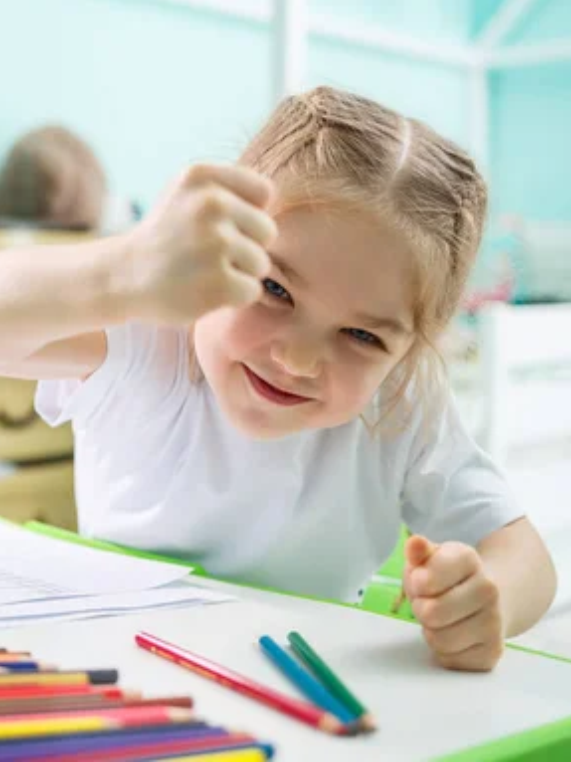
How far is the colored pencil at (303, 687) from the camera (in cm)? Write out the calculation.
Edge pixels: (258, 638), (355, 730)
Real size across the view ≈ 5.1 cm
Size in the image = √((355 − 258)² + (730 − 638)²) = 134 px
Focal length ≈ 1150 px
Depth = focal length × real size / size in the image = 1150 × 5.1 / 134 = 43.8 cm
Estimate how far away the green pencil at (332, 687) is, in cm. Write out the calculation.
Edge pixels: (289, 632), (372, 730)
Real size across the view ≈ 4.9 cm
Size in the image = √((372 − 289)² + (730 − 632)²) = 128 px
Depth = focal length × real size / size in the image = 1150 × 4.9 / 128 = 44.0 cm
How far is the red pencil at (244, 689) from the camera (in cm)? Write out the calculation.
Edge pixels: (134, 636), (350, 733)
Real size across the view ≈ 8.9 cm
Size in the image = √((350 − 134)² + (733 − 636)²) = 237 px
Depth = focal length × real size / size in the image = 1150 × 8.9 / 237 = 43.2 cm
